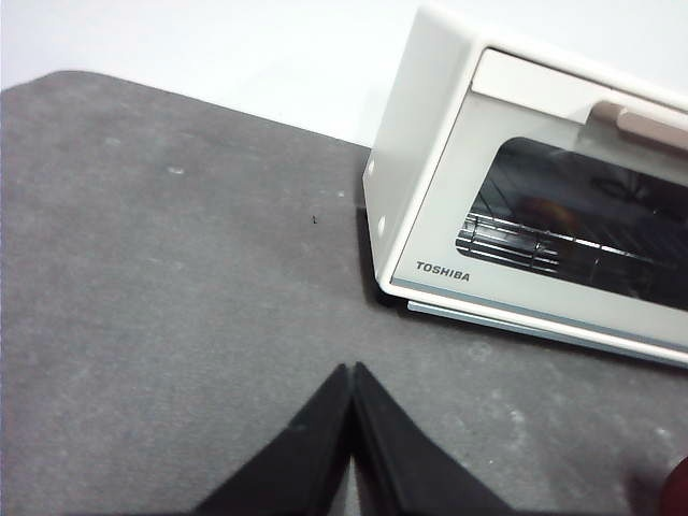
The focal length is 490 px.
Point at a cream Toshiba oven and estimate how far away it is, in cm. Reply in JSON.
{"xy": [464, 210], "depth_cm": 32.3}
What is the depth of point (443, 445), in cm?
29.0
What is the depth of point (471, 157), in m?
0.303
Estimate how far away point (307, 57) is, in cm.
67.0
